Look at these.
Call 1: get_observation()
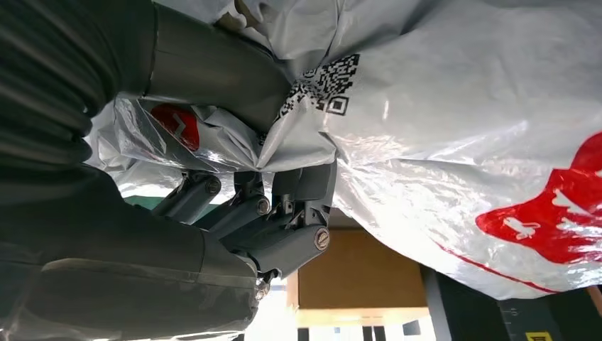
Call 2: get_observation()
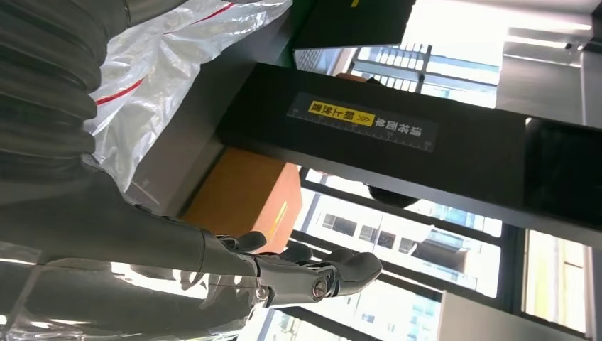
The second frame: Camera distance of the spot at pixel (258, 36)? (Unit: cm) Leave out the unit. 50.5
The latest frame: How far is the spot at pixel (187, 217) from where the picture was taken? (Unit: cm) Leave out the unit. 48.4
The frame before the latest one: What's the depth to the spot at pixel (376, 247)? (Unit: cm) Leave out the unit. 44.4
